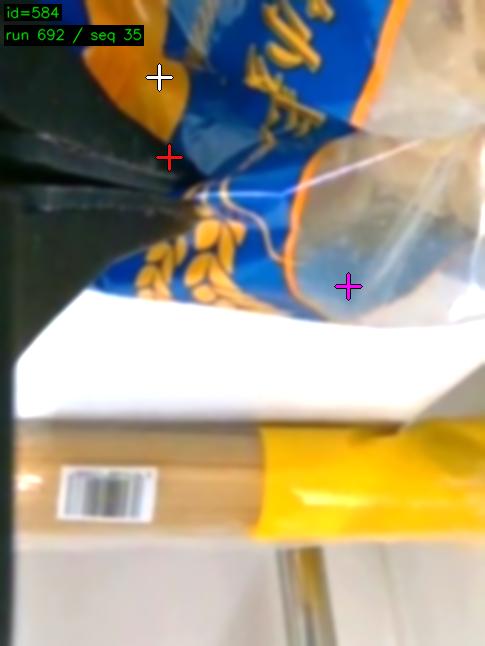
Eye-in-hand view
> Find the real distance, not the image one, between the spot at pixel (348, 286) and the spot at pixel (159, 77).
approx. 4.5 cm
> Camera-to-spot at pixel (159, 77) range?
approx. 13.6 cm
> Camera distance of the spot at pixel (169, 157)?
approx. 12.9 cm
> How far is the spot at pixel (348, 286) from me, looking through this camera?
approx. 14.7 cm
